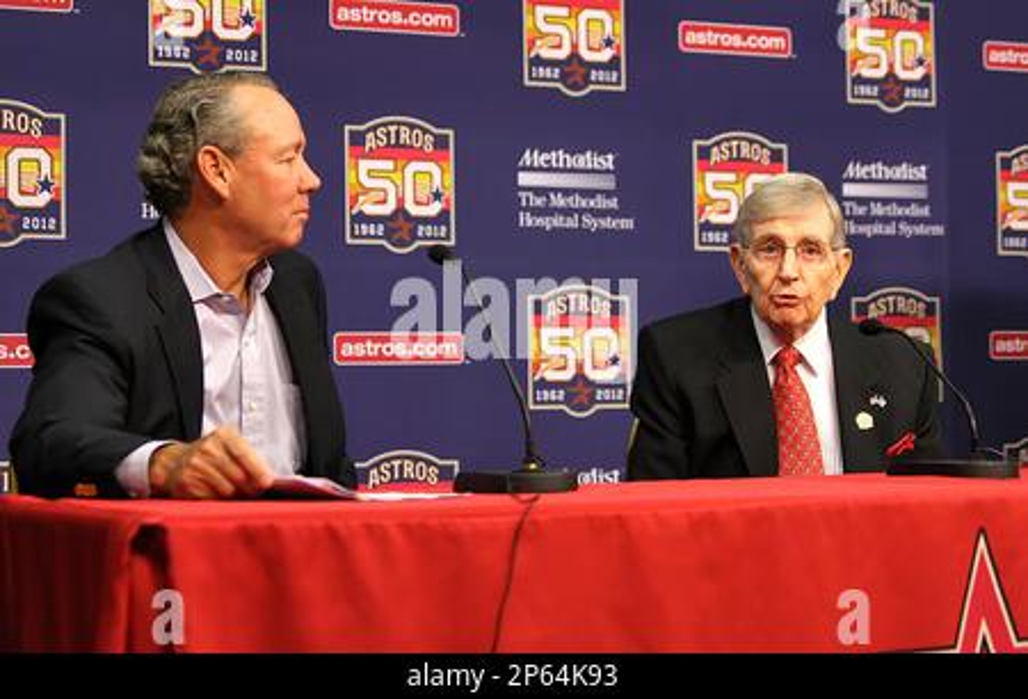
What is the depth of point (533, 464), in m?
5.604
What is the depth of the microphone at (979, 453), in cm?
576.2
